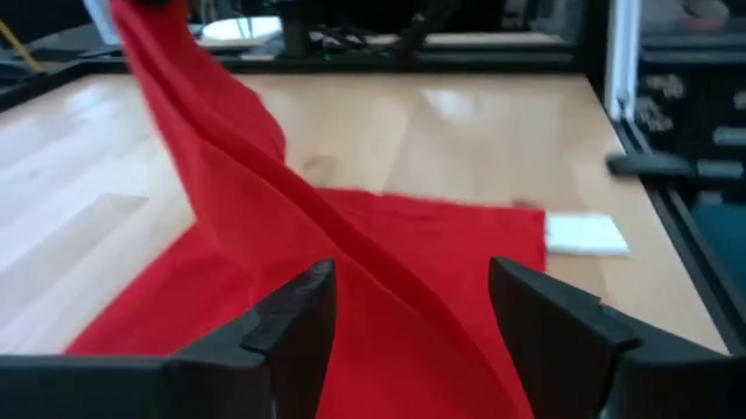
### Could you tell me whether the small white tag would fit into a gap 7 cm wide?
Yes

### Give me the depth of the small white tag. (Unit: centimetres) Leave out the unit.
23.6

